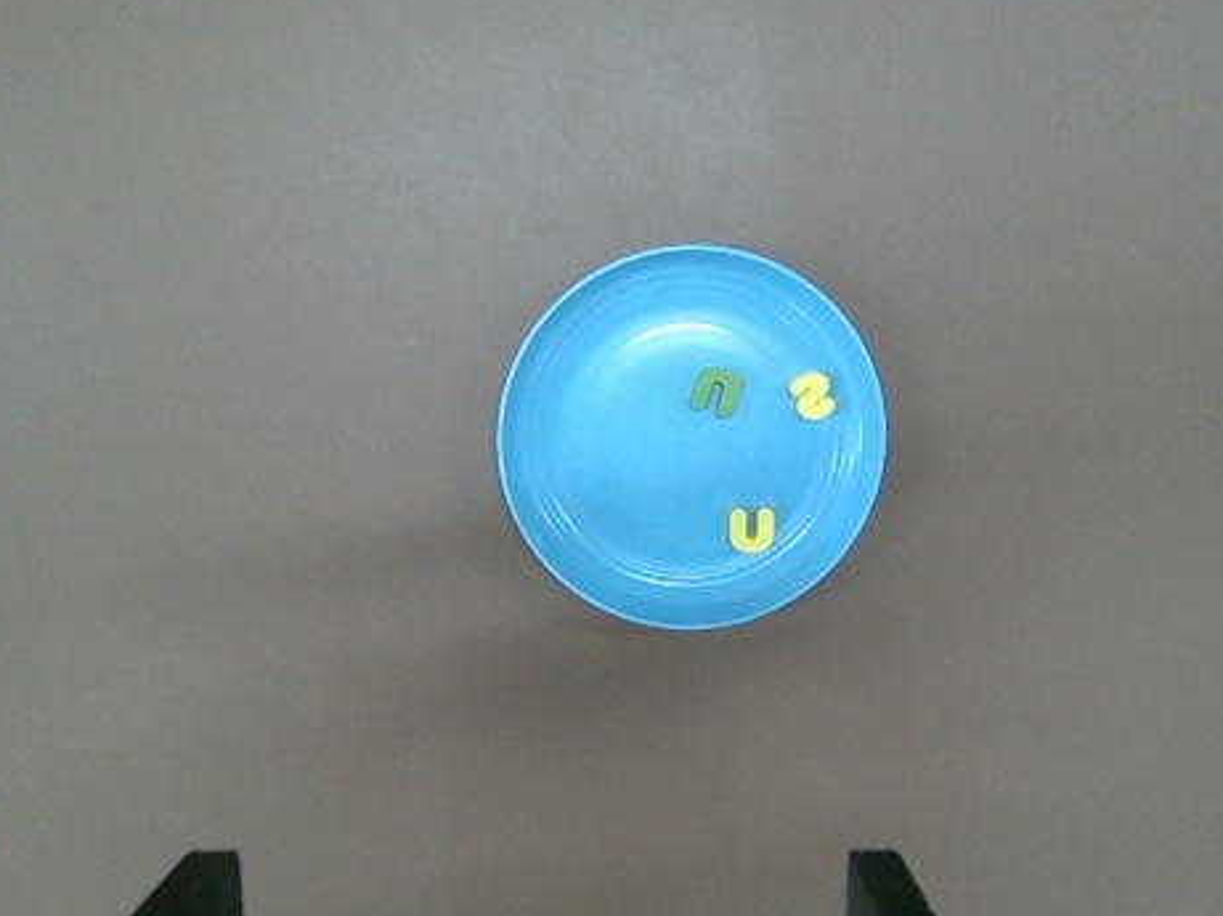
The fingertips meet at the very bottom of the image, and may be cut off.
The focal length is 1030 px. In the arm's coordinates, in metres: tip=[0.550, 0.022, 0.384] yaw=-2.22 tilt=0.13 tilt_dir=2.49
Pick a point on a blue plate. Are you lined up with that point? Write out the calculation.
Blue plate: pixel (691, 412)
Where the gripper would land: (592, 446)
Gap right in the image ≈ 0.052 m
Gap up in the image ≈ 0.016 m
Image right, in the arm's axes = (cos(yaw), sin(yaw)) = (cos(-2.22), sin(-2.22)) = (-0.605, -0.797)
Image up, in the arm's axes = (-sin(yaw), cos(yaw)) = (0.797, -0.605)
Move = gap right × image right + gap up × image up = 0.052 × (-0.605, -0.797) + 0.016 × (0.797, -0.605) = (-0.019, -0.051) m
Target = tip + move = (0.550, 0.022) + (-0.019, -0.051) = (0.531, -0.029) m
Length of the move = √((-0.019)² + (-0.051)²) = 0.054 m
Lined up (within 0.02 m)? 0.054 ≥ 0.02, so no
